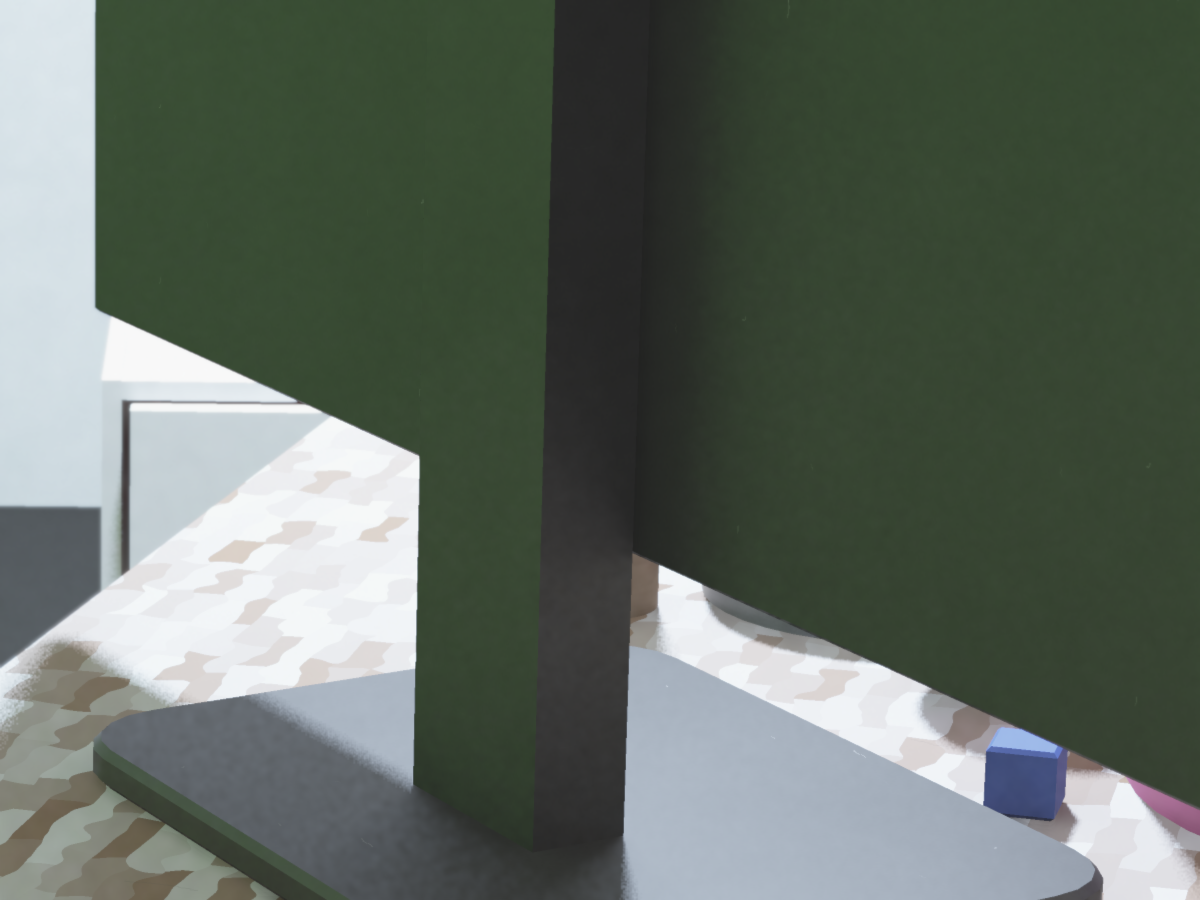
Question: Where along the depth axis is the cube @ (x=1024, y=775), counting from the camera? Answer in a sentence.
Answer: It's about 111.7 cm away.

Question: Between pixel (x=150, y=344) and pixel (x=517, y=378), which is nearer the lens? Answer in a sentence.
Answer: Pretty sure it's pixel (x=517, y=378).

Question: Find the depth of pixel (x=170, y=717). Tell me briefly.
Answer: 114.6 cm.

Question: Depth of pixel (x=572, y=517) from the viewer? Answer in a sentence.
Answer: The depth is 104.1 cm.

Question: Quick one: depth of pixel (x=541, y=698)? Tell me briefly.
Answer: Estimated at 104.8 cm.

